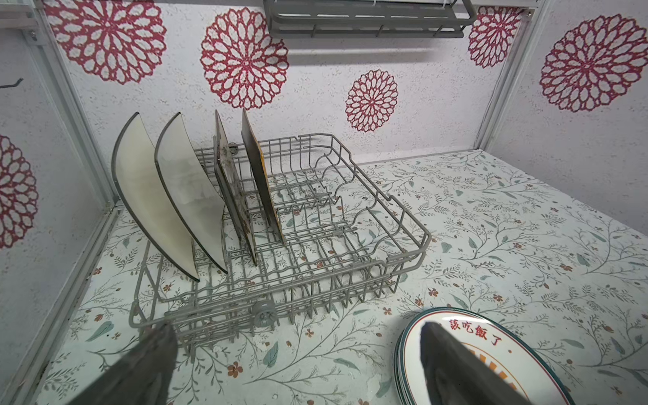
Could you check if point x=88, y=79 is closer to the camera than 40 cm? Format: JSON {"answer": false}
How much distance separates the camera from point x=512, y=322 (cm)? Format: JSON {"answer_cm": 43.3}
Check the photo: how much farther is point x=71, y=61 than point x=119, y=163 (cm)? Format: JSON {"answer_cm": 15.1}
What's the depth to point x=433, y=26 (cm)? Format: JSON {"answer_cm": 60.0}
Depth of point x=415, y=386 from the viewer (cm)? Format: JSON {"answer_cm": 33.4}
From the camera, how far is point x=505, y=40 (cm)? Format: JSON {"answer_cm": 81.3}
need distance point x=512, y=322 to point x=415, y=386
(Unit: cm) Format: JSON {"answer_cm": 20.7}
